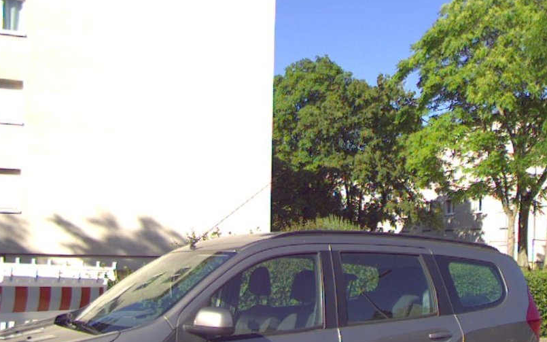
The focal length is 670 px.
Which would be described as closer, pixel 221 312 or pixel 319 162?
pixel 221 312

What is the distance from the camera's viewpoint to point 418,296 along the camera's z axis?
4723mm

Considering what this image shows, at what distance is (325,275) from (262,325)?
20.0 inches

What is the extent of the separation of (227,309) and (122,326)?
0.58m

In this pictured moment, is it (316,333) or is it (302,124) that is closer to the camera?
(316,333)

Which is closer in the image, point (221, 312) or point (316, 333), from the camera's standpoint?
point (221, 312)

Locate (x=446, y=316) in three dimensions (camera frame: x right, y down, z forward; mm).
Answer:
(1202, 972, 4613)

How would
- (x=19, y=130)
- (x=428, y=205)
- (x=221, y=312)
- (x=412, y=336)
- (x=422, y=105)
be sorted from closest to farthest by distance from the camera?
(x=221, y=312) → (x=412, y=336) → (x=19, y=130) → (x=422, y=105) → (x=428, y=205)

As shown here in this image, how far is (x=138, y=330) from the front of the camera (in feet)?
11.7

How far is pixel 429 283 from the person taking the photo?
469cm

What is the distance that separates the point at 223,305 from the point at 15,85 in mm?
20124

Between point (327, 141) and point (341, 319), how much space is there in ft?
148

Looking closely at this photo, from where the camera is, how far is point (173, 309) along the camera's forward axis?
143 inches

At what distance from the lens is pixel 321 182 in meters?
48.1

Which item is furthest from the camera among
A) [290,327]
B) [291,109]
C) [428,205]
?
[428,205]

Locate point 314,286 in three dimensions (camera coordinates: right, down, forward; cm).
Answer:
(26, 70, 421)

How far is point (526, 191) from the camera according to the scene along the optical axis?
1311 inches

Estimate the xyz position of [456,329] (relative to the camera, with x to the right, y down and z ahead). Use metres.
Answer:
(1.28, 1.07, 4.65)

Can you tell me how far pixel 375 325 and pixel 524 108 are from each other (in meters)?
31.7

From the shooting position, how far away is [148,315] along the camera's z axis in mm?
3578

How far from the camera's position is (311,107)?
48803 millimetres

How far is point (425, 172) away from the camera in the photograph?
33493 millimetres

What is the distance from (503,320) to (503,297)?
21 centimetres
